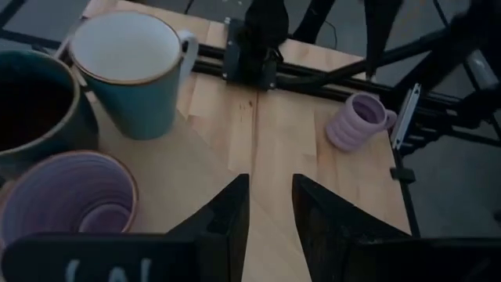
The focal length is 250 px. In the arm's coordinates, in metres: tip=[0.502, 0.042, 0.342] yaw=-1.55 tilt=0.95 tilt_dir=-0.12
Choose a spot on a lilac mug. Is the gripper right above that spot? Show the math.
Lilac mug: pixel (66, 197)
Spot straight below the gripper: (215, 277)
Gap right in the picture ≈ -0.145 m
Gap up in the picture ≈ 0.036 m
Picture right, in the arm's axes = (cos(yaw), sin(yaw)) = (cos(-1.55), sin(-1.55)) = (0.021, -1.000)
Picture up, in the arm's axes = (-sin(yaw), cos(yaw)) = (1.000, 0.021)
Move = gap right × picture right + gap up × picture up = -0.145 × (0.021, -1.000) + 0.036 × (1.000, 0.021) = (0.033, 0.146) m
Goal = tip + move = (0.502, 0.042) + (0.033, 0.146) = (0.535, 0.188) m
Length of the move = √(0.033² + 0.146²) = 0.150 m
Lined up (within 0.02 m)? 0.150 ≥ 0.02, so no
